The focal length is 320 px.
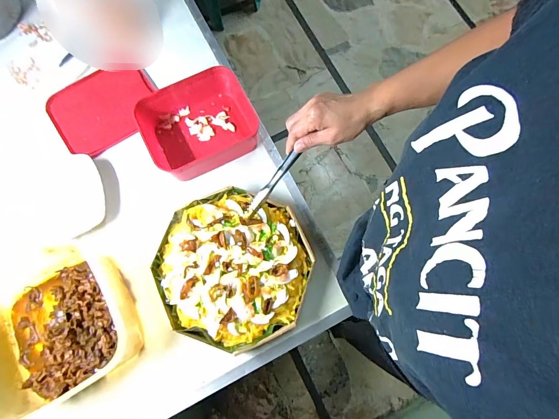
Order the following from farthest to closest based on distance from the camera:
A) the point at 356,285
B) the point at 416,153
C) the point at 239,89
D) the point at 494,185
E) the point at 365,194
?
the point at 365,194, the point at 239,89, the point at 356,285, the point at 416,153, the point at 494,185

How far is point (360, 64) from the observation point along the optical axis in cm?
149.2

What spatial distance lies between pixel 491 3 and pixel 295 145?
1.686m

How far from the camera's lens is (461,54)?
1.197ft

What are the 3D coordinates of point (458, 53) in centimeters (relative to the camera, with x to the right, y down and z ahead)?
(20.5, -17.9, 36.7)

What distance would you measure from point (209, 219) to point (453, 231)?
0.399m

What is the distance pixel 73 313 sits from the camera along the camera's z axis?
1.714 ft

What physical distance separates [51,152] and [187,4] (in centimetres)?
42.4

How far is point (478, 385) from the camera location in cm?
15.7

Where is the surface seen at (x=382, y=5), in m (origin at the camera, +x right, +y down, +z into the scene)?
(0.490, -0.969, 1.541)

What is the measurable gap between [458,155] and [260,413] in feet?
4.036

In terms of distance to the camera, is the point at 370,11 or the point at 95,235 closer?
the point at 95,235

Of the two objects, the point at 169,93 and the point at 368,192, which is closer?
the point at 169,93

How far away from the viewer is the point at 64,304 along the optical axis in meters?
0.526

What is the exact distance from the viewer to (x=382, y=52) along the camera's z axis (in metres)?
1.500

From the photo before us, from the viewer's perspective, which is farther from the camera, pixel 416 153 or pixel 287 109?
pixel 287 109

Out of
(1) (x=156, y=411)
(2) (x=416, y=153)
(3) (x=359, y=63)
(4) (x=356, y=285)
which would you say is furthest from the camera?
(3) (x=359, y=63)

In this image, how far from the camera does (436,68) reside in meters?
0.376

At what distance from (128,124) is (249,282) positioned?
394 mm

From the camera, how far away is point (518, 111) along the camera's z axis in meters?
0.192

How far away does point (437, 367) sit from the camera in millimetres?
181

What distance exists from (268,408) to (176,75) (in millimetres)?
1137

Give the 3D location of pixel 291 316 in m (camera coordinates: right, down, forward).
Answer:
(0.019, 0.173, 0.508)
